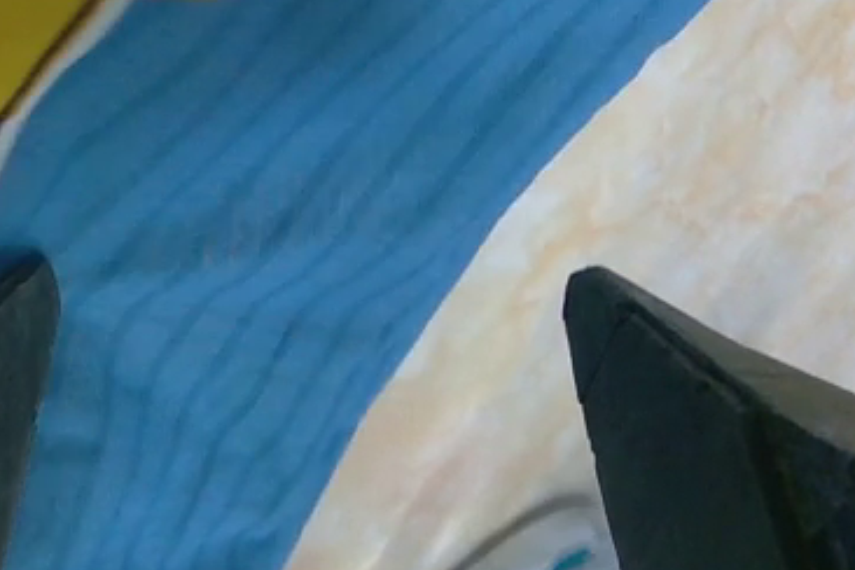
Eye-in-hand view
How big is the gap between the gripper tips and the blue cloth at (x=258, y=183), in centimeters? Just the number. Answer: 2.0
